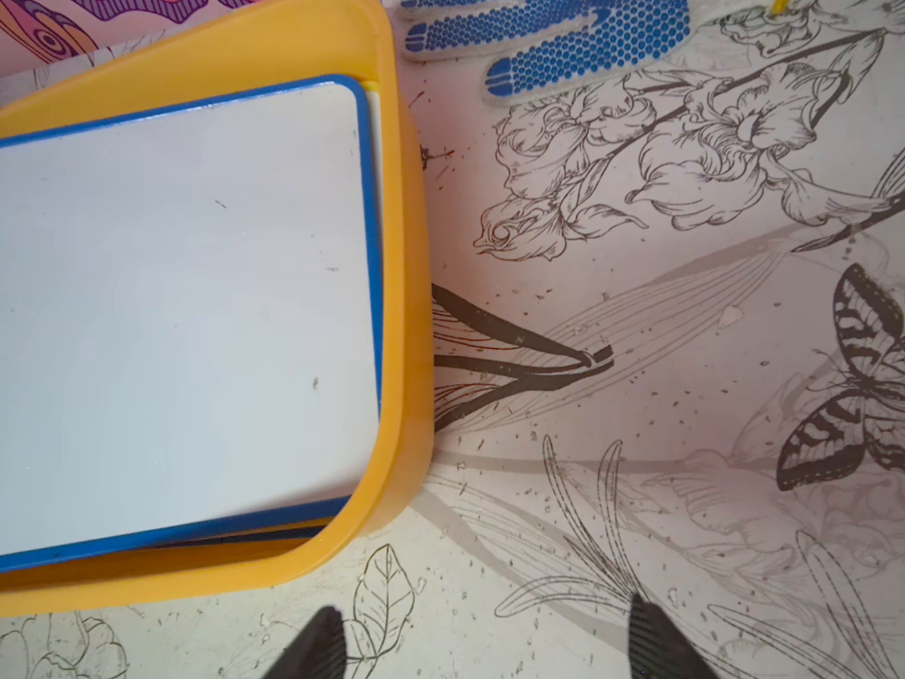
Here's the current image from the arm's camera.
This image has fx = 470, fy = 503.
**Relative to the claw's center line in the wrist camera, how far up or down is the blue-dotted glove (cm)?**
up: 13.2 cm

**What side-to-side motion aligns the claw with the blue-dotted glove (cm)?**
right: 4.7 cm

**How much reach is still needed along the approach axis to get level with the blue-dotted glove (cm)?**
approx. 24.1 cm

